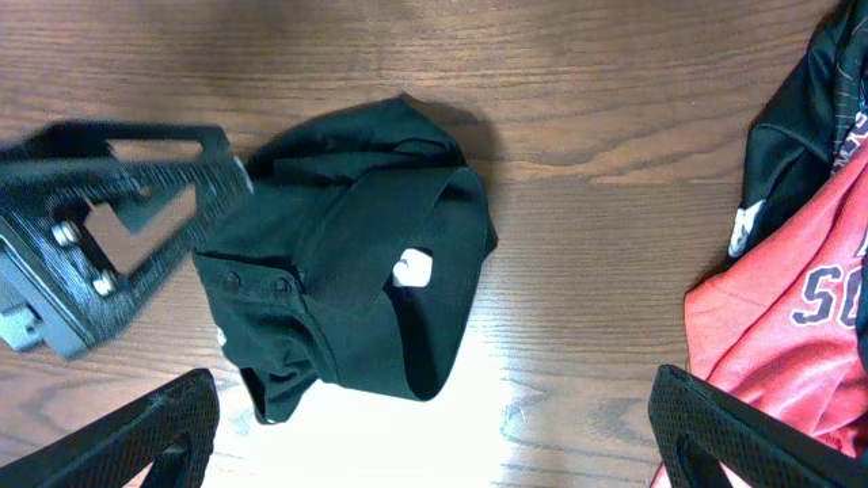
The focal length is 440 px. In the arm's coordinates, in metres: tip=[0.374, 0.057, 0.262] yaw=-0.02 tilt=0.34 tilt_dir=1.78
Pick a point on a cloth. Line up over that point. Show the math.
Cloth: at (369, 189)
Spot straight below the gripper: (456, 258)
Offset right in the image ≈ -0.060 m
Offset up in the image ≈ 0.050 m
Image right, in the arm's axes = (cos(yaw), sin(yaw)) = (cos(-0.02), sin(-0.02)) = (1.000, -0.020)
Image up, in the arm's axes = (-sin(yaw), cos(yaw)) = (0.020, 1.000)
Move = offset right * image right + offset up * image up = -0.060 * (1.000, -0.020) + 0.050 * (0.020, 1.000) = (-0.059, 0.051) m
Target = tip + move = (0.374, 0.057) + (-0.059, 0.051) = (0.315, 0.108) m
Distance to move = sqrt((-0.059)^2 + 0.051^2) = 0.078 m
Lined up before the move (within 0.02 m)? 0.078 >= 0.02, so no
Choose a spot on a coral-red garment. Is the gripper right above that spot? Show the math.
Coral-red garment: at (769, 313)
Spot straight below the gripper: (456, 258)
Offset right in the image ≈ 0.239 m
Offset up in the image ≈ -0.042 m
Image right, in the arm's axes = (cos(yaw), sin(yaw)) = (cos(-0.02), sin(-0.02)) = (1.000, -0.020)
Image up, in the arm's axes = (-sin(yaw), cos(yaw)) = (0.020, 1.000)
Move = offset right * image right + offset up * image up = 0.239 * (1.000, -0.020) + (-0.042) * (0.020, 1.000) = (0.238, -0.047) m
Target = tip + move = (0.374, 0.057) + (0.238, -0.047) = (0.612, 0.010) m
Distance to move = sqrt(0.238^2 + (-0.047)^2) = 0.243 m
Lined up (within 0.02 m)? 0.243 >= 0.02, so no
